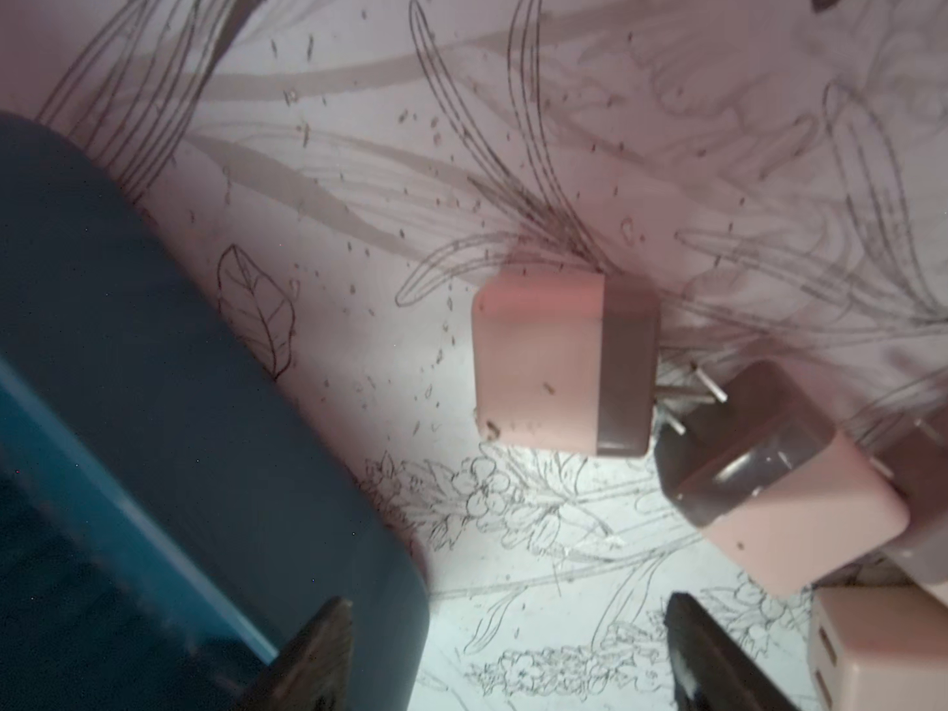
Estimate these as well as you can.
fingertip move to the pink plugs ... right by 0.007 metres, up by 0.043 metres, forward by 0.034 metres
